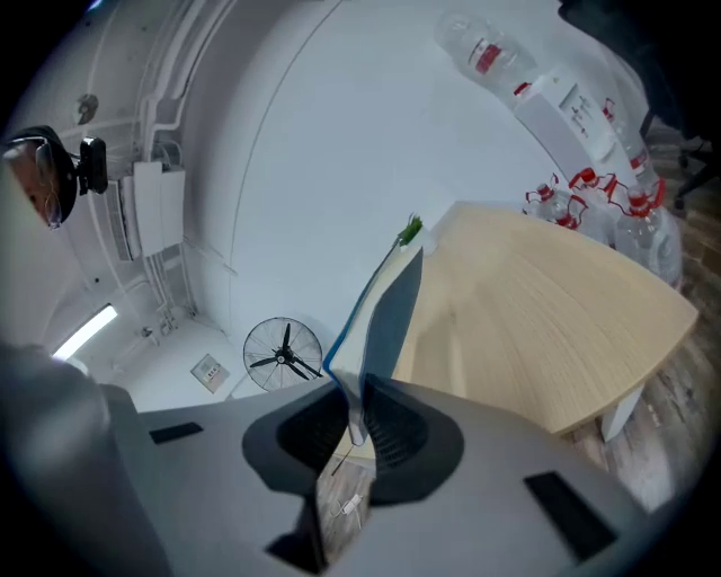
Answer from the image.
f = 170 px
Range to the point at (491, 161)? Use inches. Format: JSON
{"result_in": 24.0}
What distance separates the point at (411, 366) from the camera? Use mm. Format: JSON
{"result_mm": 302}
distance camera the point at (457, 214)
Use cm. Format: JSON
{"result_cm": 61.9}
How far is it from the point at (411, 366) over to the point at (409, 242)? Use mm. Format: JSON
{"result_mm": 475}
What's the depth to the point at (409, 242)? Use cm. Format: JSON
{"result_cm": 63.0}
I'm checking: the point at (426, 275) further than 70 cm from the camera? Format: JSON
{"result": false}
